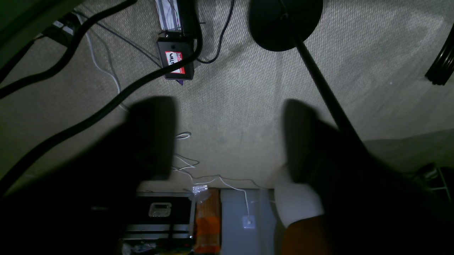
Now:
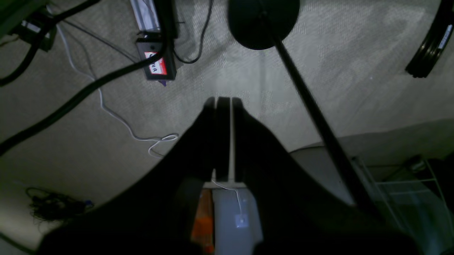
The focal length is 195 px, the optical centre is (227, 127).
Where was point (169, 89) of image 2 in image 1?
[184, 88]
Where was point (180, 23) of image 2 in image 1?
[200, 23]
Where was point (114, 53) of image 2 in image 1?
[134, 52]
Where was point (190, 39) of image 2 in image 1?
[209, 39]
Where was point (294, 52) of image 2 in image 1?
[312, 55]
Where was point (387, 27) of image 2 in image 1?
[410, 31]
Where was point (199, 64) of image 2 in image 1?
[216, 64]
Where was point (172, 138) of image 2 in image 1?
[185, 136]
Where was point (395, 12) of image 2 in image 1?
[419, 17]
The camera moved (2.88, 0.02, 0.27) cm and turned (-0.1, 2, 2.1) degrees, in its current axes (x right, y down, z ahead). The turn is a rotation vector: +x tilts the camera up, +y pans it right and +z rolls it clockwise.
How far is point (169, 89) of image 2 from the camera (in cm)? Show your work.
Match in image 1: (184, 88)
Lens distortion: small
Without the rotation = (184, 88) rotated by (0.1, -2, -2.1) degrees = (175, 89)
Parallax in x = 175 - 169 = 6 px, too small to triangulate
Estimated depth: about 74.5 cm
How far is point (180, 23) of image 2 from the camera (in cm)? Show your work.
Match in image 1: (200, 23)
Lens distortion: small
Without the rotation = (200, 23) rotated by (0.1, -2, -2.1) degrees = (189, 23)
Parallax in x = 189 - 180 = 9 px, too small to triangulate
Estimated depth: about 56.8 cm
